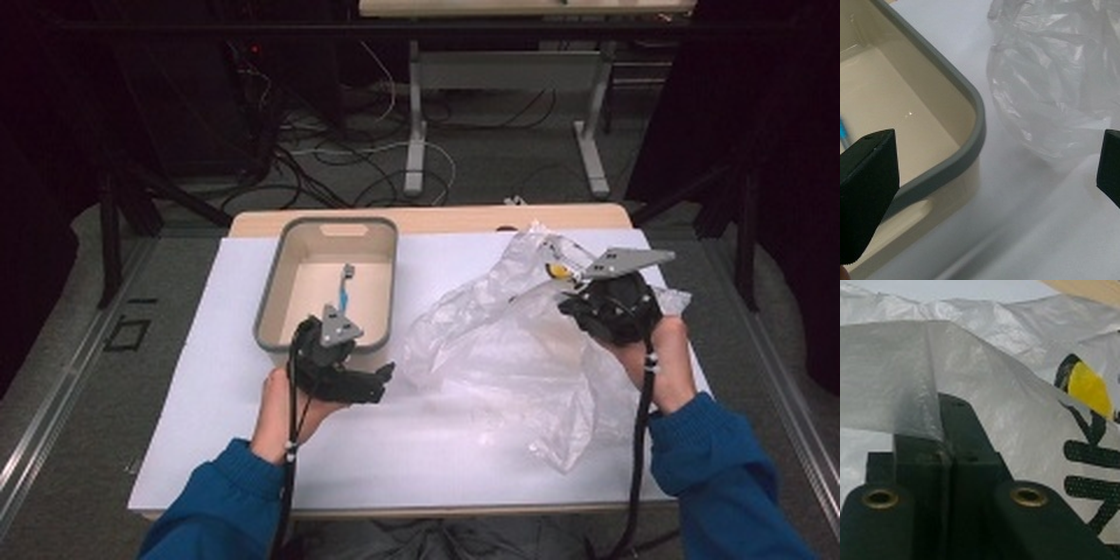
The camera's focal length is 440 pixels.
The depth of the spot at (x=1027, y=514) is 71 mm.
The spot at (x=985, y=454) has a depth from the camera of 84 mm.
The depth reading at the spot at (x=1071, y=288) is 450 mm.
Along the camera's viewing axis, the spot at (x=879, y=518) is 66 mm out.
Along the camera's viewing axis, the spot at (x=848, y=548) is 59 mm out.
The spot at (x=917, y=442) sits 89 mm from the camera.
